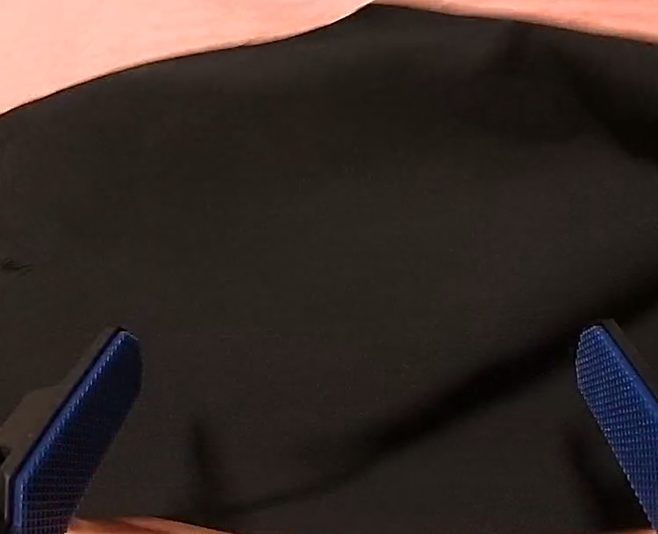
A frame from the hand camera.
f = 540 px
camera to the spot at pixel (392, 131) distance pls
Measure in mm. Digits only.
209
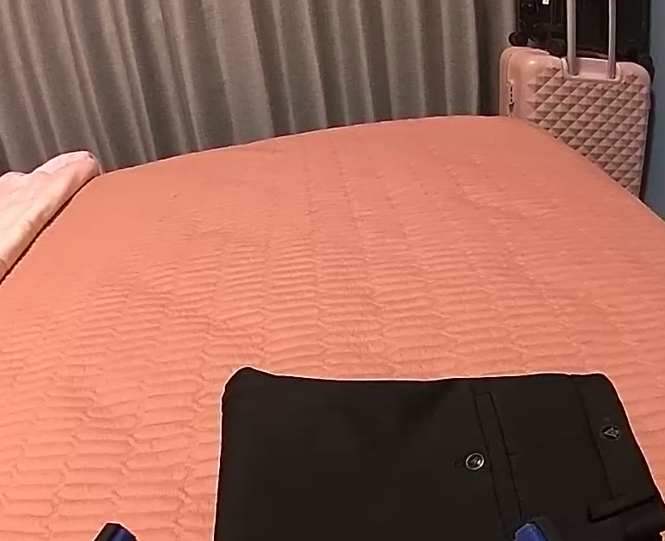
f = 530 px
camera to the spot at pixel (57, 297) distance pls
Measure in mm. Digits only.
735
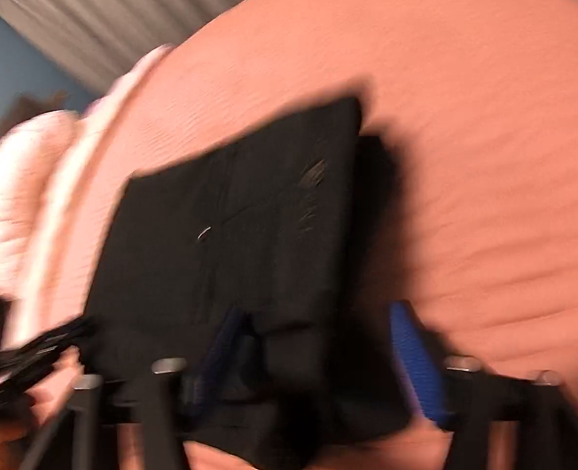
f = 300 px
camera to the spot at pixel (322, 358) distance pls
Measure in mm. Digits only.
101
